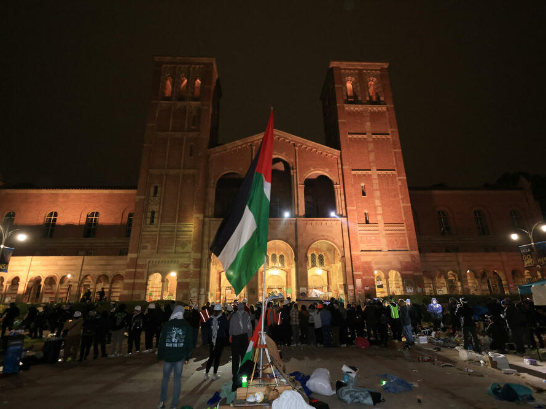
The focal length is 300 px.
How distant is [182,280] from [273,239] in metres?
7.93

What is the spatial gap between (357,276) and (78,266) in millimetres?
24606

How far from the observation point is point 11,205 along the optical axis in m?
31.9

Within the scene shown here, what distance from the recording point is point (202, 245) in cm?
2465

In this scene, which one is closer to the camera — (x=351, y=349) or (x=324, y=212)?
(x=351, y=349)

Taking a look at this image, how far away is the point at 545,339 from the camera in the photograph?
536 inches

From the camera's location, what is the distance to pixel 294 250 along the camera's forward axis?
24.7 m

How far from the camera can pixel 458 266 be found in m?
28.6

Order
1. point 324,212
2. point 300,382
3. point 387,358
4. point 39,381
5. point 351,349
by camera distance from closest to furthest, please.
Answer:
point 300,382 < point 39,381 < point 387,358 < point 351,349 < point 324,212

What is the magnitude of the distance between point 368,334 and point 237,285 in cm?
947

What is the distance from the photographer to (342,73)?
3177cm

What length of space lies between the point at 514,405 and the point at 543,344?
822 cm

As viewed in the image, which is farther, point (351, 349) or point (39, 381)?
point (351, 349)

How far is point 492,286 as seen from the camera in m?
29.2

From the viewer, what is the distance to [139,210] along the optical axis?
85.6 feet

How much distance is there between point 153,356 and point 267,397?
297 inches

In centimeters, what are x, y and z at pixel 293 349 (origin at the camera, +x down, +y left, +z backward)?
(596, -86, -1235)

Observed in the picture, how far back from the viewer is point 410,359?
387 inches

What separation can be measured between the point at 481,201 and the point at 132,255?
120ft

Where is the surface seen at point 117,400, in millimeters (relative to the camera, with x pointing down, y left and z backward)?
(4143, 3297, -6368)

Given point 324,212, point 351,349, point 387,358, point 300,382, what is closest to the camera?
point 300,382

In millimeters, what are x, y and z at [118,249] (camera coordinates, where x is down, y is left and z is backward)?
(4563, 15764, -30680)

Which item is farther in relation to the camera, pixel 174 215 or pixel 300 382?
pixel 174 215
